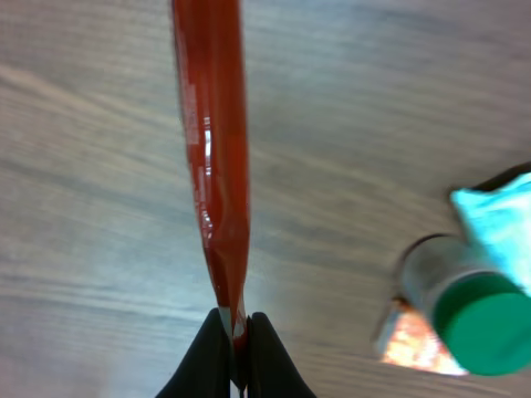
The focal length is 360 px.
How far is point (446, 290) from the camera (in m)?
0.24
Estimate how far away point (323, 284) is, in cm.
31.5
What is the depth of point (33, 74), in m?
0.27
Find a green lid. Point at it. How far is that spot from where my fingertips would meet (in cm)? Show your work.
Where the fingertips would meet: pixel (241, 329), depth ≈ 9.5 cm
Green lid: pixel (492, 325), depth ≈ 22.2 cm
Forward = object depth − fingertip depth = 22.2 − 9.5 = 12.7 cm
Right of the fingertips ≈ 15.7 cm
Down from the fingertips ≈ 4.5 cm
Distance = √(forward² + right² + down²) = √(12.7² + 15.7² + 4.5²) = 20.7 cm
